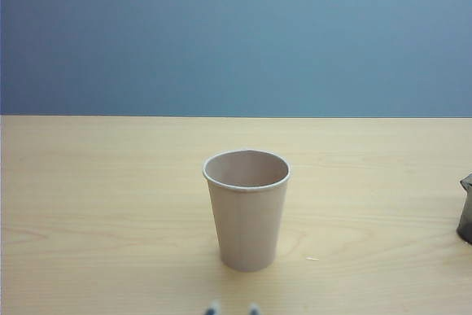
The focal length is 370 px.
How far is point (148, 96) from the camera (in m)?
0.702
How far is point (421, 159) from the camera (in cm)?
55.5
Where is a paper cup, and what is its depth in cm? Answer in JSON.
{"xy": [247, 208], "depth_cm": 29.4}
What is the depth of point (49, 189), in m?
0.465
